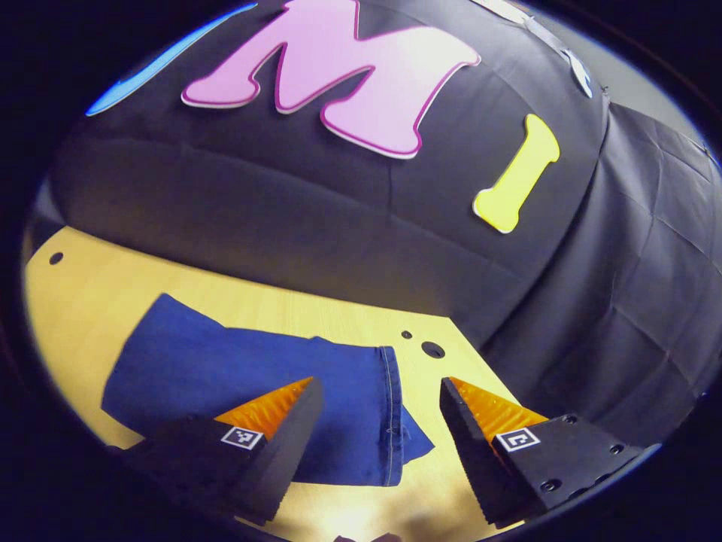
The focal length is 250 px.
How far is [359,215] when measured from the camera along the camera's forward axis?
32.9 centimetres

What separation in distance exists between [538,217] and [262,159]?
0.549m

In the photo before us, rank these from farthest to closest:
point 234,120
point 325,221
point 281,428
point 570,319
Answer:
point 570,319
point 325,221
point 234,120
point 281,428

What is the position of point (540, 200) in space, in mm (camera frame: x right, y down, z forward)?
(385, -179, 396)

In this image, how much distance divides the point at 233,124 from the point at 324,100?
0.377 feet

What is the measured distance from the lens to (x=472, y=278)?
0.466m

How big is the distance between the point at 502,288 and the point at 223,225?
0.599 meters

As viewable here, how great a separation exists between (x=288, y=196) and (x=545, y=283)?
0.691 m

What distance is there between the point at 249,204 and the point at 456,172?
304 mm

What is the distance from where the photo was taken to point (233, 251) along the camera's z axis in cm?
32.2

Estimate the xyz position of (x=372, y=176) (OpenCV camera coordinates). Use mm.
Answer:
(13, -142, 297)

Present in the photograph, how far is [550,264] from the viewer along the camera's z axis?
1.752 ft

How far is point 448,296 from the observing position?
481 mm

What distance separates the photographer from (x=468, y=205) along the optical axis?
36.0 centimetres

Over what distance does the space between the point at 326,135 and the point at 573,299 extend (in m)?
0.741

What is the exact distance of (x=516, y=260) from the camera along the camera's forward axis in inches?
18.78

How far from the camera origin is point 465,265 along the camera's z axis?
0.438 meters

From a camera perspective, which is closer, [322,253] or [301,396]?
[301,396]

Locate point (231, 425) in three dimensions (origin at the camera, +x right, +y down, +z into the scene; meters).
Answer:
(-0.059, 0.074, 0.072)

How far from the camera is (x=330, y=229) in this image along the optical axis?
333mm

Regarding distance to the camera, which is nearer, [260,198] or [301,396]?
[301,396]

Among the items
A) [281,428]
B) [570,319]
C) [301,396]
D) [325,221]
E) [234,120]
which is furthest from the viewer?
[570,319]

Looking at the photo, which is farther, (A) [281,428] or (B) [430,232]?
(B) [430,232]
